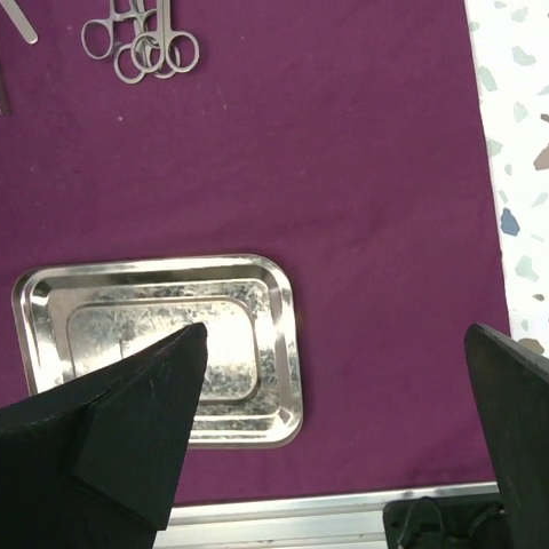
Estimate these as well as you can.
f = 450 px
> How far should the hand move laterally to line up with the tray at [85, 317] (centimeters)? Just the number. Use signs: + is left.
21.9
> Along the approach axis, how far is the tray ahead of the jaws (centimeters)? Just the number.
14.1
